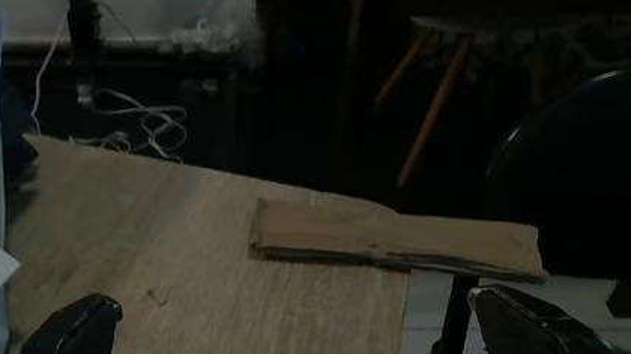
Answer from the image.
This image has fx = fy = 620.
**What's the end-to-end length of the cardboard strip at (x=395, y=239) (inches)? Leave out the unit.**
5.7

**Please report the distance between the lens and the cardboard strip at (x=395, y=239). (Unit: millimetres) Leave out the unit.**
313

